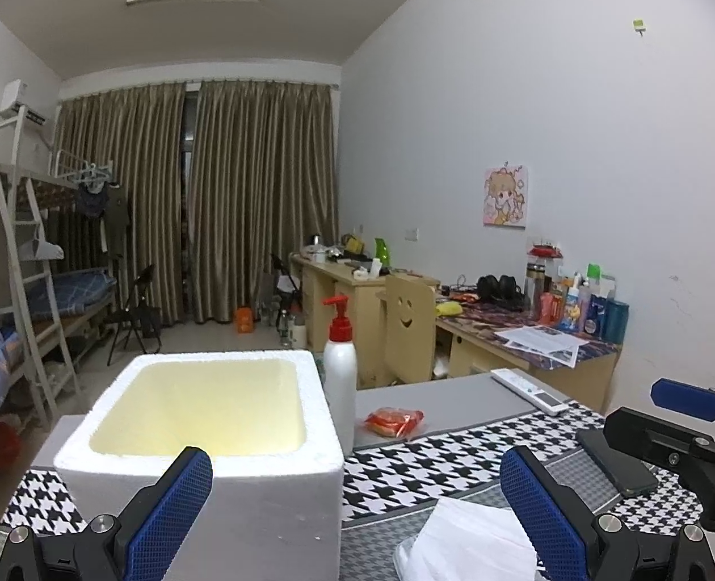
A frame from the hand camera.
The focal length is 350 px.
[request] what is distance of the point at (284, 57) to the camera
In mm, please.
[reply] 3395 millimetres.
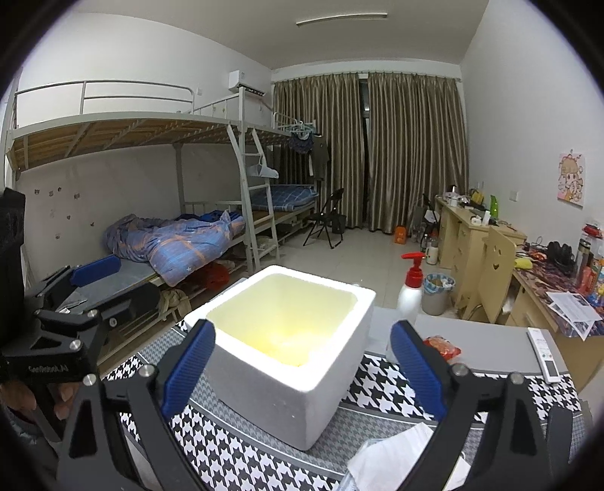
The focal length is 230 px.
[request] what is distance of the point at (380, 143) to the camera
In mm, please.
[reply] 3234 millimetres.
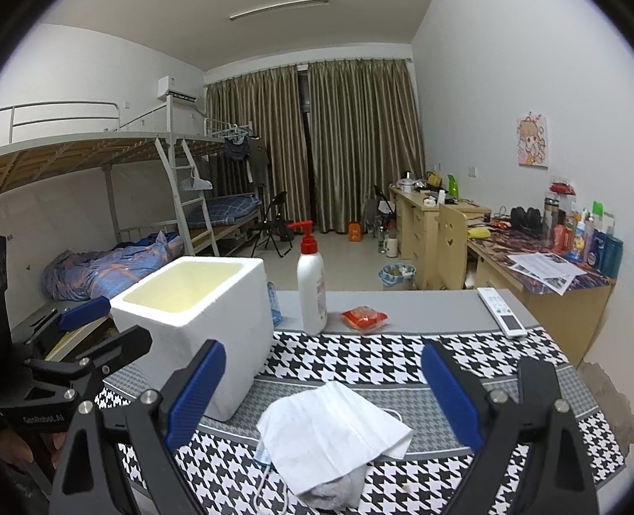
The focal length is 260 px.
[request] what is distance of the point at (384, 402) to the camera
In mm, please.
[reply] 293 millimetres.
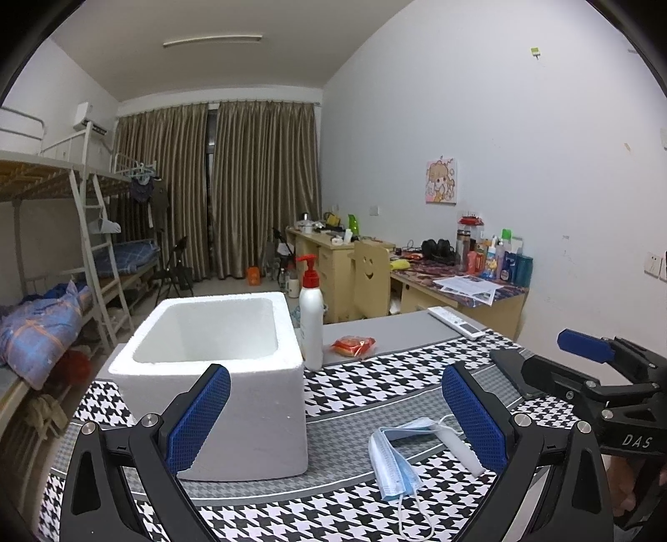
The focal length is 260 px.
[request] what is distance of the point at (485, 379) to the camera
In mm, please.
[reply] 399 millimetres.
